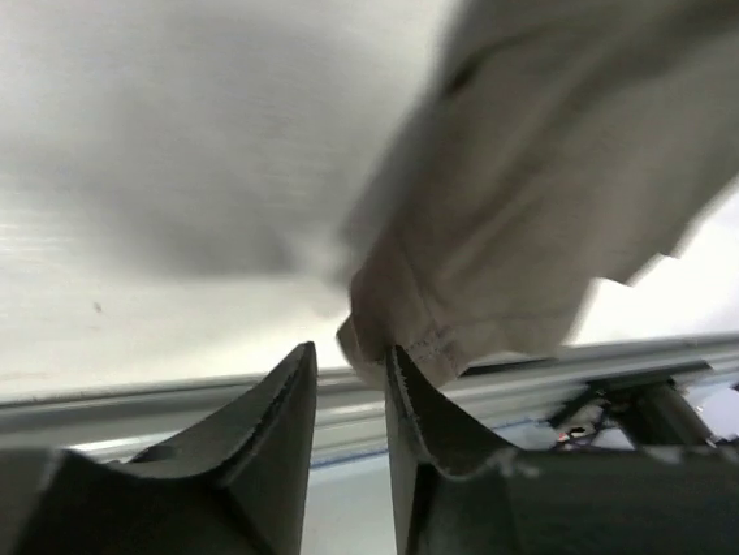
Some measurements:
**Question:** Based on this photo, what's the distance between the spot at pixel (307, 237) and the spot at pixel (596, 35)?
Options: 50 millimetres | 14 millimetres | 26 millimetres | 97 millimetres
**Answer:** 97 millimetres

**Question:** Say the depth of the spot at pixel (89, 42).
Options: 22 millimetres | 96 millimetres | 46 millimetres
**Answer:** 96 millimetres

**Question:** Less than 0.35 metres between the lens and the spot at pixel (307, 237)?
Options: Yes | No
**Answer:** Yes

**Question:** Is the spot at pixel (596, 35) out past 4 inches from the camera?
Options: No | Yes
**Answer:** Yes

